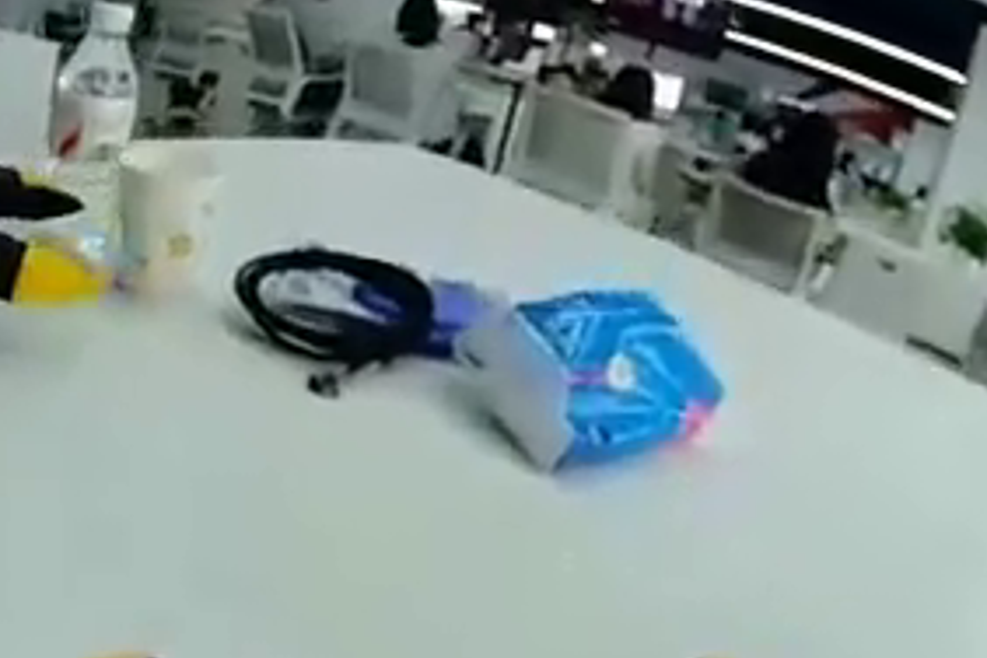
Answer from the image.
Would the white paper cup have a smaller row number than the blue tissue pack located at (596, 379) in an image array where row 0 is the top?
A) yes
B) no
A
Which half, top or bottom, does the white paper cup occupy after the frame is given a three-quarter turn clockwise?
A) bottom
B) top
A
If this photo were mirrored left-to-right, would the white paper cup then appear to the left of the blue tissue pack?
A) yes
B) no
B
